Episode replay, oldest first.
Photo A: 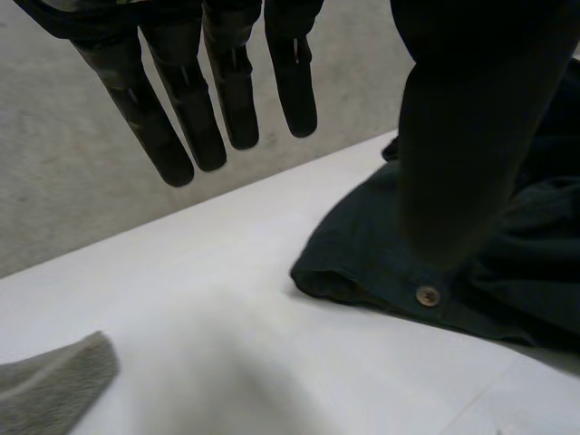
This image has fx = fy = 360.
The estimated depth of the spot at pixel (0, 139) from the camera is 19.0 inches.
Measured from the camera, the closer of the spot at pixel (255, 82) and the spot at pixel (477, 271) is the spot at pixel (477, 271).
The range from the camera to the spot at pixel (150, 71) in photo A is 22.0 inches.
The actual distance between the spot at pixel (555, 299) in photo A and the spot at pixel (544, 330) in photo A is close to 1.1 inches.
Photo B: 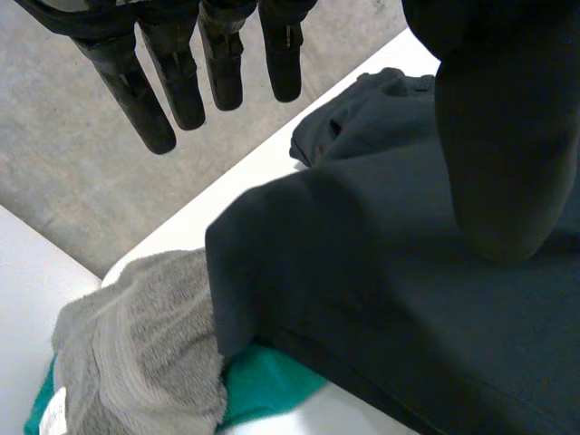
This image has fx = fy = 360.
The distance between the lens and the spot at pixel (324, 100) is 27.9 inches.
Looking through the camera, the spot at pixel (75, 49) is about 22.1 inches away.
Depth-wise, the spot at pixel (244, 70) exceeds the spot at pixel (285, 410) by 16.4 inches.
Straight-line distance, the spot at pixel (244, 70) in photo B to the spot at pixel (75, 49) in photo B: 10.8 inches.
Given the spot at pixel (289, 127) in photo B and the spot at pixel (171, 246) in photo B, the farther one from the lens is the spot at pixel (289, 127) in photo B.
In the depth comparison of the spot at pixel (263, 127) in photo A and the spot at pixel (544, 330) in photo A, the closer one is the spot at pixel (544, 330) in photo A.
